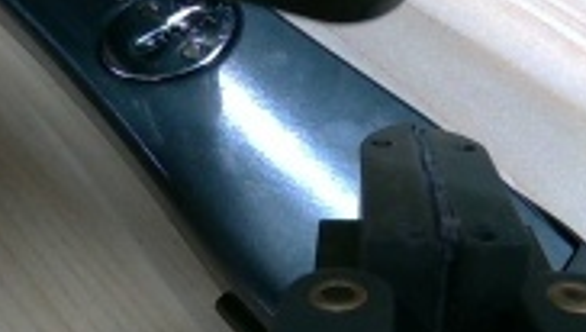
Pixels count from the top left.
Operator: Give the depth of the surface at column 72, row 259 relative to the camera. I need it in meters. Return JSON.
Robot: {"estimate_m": 0.13}
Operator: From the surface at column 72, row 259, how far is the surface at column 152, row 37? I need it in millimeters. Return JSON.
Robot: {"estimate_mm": 44}
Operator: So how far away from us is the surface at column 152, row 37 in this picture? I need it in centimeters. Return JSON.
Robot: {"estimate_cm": 14}
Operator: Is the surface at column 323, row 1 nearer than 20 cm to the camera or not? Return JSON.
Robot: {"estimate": true}
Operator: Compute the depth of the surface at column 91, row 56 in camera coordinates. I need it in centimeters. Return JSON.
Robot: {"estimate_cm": 14}
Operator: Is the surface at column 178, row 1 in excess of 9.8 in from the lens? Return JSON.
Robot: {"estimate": false}
